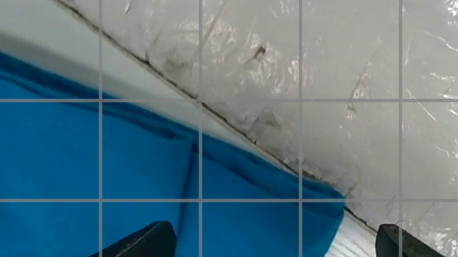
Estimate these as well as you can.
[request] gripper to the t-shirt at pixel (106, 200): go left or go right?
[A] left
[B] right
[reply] [A] left
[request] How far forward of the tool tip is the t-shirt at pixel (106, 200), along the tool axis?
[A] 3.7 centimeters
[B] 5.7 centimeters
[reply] [A] 3.7 centimeters
